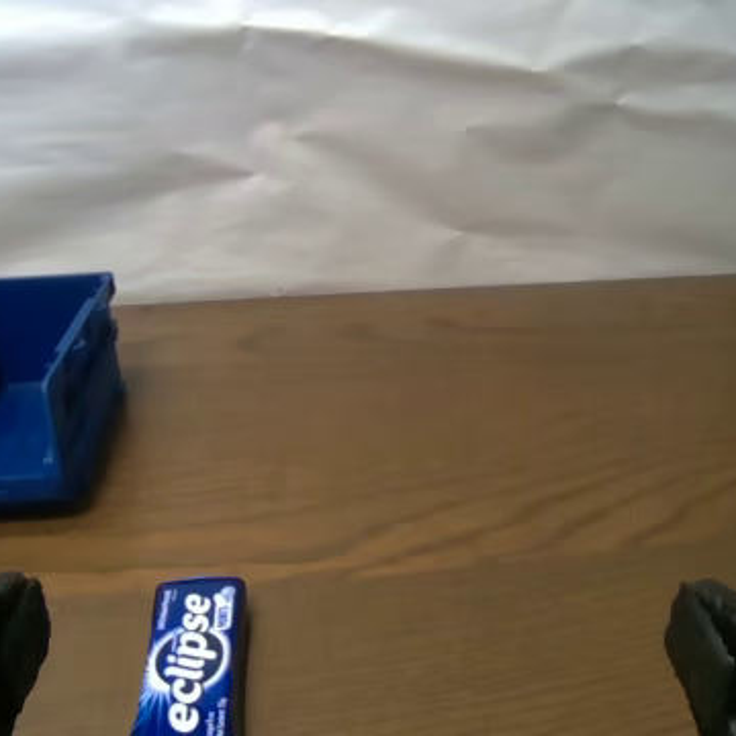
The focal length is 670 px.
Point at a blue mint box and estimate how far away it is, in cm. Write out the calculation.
Pixel: (193, 683)
Endpoints: (148, 654), (244, 659)
Span in pixels = √((244 - 148)² + (659 - 654)²) = 96 px
Actual span ≈ 3.7 cm
Depth = focal length × actual span / span in pixels = 670 × 3.7 / 96 = 25.8 cm
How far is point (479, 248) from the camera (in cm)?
63.0
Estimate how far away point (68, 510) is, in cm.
36.8
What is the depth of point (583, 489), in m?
0.386
